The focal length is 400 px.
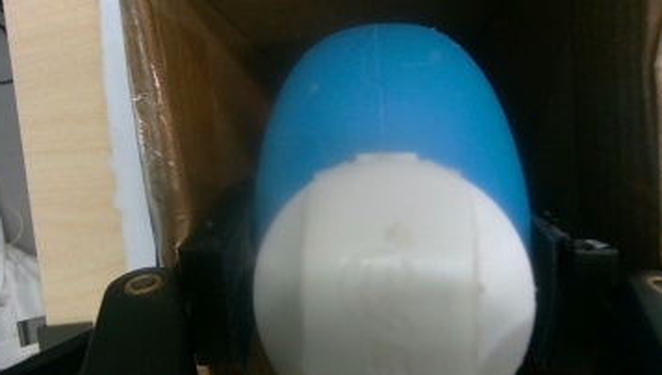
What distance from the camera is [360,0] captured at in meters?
0.099

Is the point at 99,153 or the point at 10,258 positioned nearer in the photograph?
the point at 99,153

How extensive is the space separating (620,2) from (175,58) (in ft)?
0.295

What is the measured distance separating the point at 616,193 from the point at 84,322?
333mm

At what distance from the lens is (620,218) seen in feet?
0.241

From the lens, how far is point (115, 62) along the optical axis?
0.271m

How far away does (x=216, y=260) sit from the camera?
0.070m

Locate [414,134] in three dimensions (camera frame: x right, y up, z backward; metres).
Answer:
(0.015, 0.009, -0.073)

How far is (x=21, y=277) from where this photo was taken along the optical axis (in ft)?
3.351

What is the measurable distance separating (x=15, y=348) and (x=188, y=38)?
4.238 feet

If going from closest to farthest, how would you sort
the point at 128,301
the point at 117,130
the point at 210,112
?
the point at 128,301 < the point at 210,112 < the point at 117,130

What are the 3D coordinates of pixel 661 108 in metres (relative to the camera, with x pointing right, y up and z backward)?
(0.063, 0.015, -0.075)

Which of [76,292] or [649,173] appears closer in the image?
[649,173]

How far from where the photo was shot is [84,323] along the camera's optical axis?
29.2 cm

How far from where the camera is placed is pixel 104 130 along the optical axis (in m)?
0.279

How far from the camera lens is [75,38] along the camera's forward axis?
28.1 cm

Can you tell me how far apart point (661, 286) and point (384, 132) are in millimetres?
51
